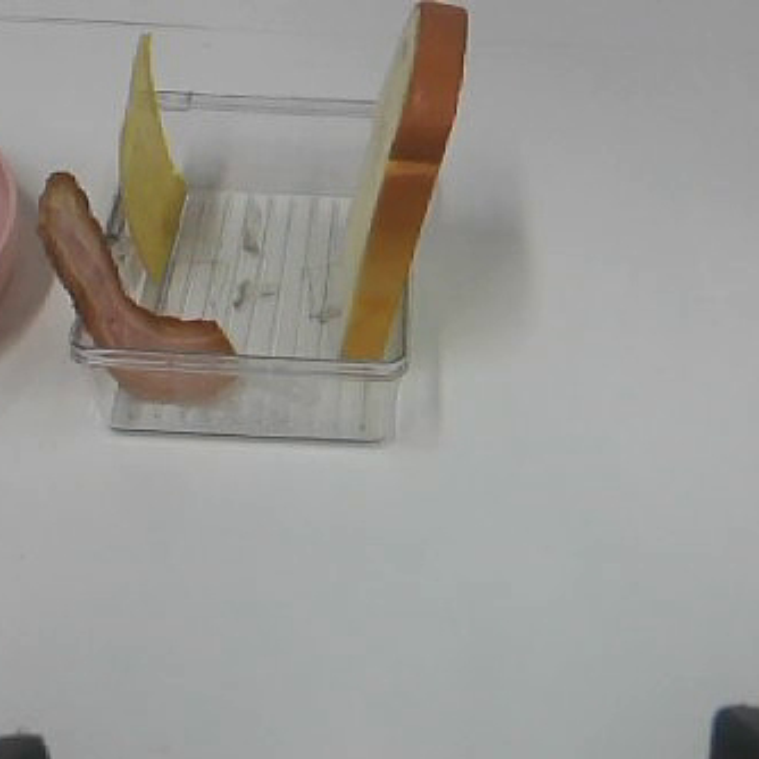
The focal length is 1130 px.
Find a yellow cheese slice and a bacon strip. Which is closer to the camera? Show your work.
Yellow cheese slice: pixel (151, 187), depth ≈ 53.1 cm
Bacon strip: pixel (76, 244), depth ≈ 43.9 cm
Comparison: 43.9 < 53.1
Answer: bacon strip
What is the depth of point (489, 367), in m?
0.51
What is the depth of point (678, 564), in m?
0.44
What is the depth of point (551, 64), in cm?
66.6
